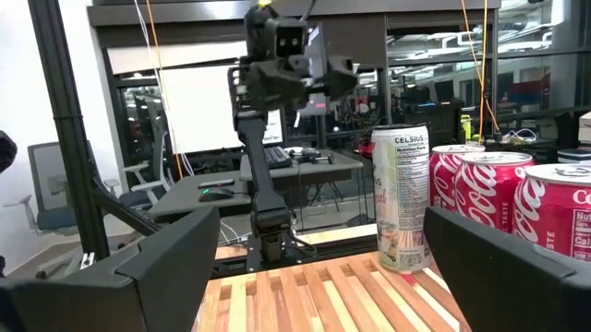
1. Determine the physical width of the white can seen at 401,139.
5.4 centimeters
2. How far from the camera would you say the white can seen at 401,139 is?
29.5 centimeters
3. how long the white can seen at 401,139 in real life
15.7 centimeters
4. Farther one, the red cola can seen at 491,171 or the red Coke can seen at 446,153?
The red Coke can
